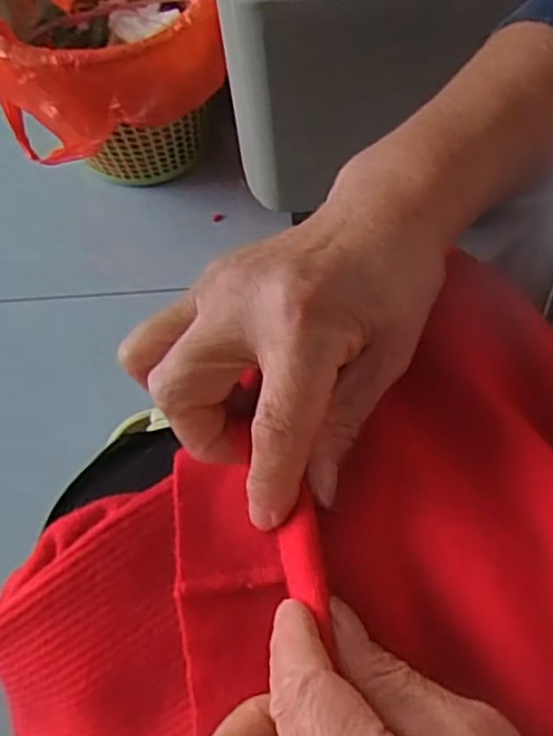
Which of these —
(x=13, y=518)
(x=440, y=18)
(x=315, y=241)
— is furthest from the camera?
(x=13, y=518)

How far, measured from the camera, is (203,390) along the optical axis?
23.6cm

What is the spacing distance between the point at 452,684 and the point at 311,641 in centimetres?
5.4

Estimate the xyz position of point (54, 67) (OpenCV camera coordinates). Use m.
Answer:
(-0.222, -0.303, 0.699)

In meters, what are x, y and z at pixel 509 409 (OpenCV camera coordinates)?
(0.089, 0.016, 0.261)

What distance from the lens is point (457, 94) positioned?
0.30 m

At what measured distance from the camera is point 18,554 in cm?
77.2

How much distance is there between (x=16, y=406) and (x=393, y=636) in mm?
668

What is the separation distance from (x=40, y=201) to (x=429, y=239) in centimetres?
81.4

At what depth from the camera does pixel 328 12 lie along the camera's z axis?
54.3 cm

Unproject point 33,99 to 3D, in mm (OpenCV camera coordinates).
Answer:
(-260, -289, 747)

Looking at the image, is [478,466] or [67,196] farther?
[67,196]

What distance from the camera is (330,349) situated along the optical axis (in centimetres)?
22.4

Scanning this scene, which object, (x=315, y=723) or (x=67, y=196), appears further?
(x=67, y=196)

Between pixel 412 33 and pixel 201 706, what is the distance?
53.0 centimetres

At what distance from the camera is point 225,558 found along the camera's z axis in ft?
0.83

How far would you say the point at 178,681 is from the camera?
248mm

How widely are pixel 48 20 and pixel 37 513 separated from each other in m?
0.61

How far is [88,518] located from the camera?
0.883 ft

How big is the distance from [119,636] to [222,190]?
2.506 feet

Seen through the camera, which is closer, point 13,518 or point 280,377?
point 280,377

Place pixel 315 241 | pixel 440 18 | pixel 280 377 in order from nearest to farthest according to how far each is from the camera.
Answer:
pixel 280 377 < pixel 315 241 < pixel 440 18

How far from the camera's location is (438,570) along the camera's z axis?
9.43 inches
